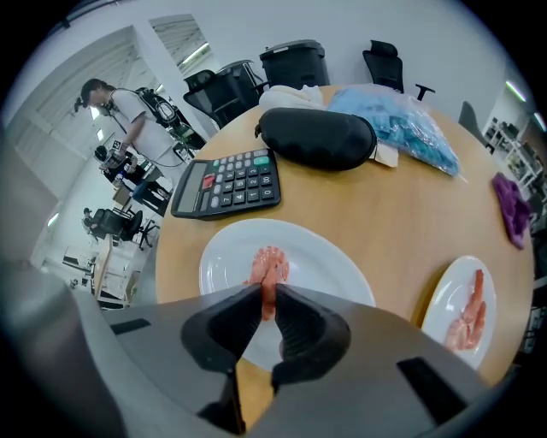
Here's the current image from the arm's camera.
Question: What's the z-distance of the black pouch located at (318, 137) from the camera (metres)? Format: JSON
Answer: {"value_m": 0.119}

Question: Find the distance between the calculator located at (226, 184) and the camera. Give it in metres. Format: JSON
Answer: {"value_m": 0.164}

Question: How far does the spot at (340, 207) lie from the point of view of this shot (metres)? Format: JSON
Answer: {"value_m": 0.131}

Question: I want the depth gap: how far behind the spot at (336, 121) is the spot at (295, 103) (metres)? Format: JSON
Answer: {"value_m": 0.094}

